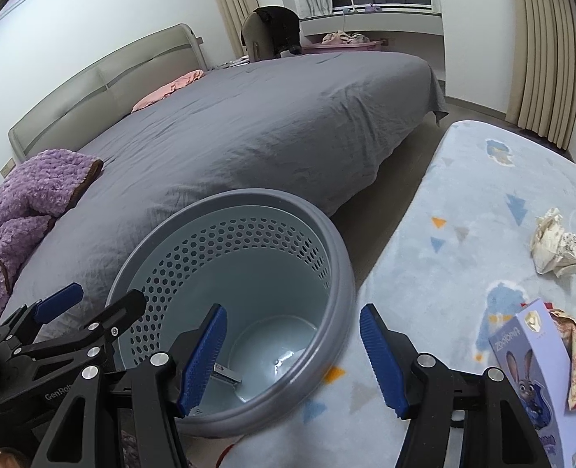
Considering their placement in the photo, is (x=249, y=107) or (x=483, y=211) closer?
(x=483, y=211)

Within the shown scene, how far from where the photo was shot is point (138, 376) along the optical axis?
0.200 ft

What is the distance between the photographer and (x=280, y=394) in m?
0.13

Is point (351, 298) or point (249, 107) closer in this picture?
point (351, 298)

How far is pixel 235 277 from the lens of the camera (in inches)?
14.96

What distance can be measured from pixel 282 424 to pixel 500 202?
31.6 cm

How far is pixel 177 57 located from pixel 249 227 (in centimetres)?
232.5

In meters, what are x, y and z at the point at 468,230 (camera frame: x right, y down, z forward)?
(0.179, -0.006, 0.205)

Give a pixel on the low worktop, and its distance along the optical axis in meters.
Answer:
(477, 218), 0.212 meters

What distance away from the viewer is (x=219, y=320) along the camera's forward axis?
0.10m

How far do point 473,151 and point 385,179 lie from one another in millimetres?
743

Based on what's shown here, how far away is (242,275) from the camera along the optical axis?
380 millimetres

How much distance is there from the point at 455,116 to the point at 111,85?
103.38 inches

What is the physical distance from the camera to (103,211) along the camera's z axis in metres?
0.37

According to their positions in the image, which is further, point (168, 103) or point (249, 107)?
point (168, 103)

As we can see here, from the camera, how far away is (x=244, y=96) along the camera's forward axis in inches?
25.33

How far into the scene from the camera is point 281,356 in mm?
400

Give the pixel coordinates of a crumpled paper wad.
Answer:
(557, 246)

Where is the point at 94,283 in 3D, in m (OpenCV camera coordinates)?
(-0.286, 0.066, 0.288)
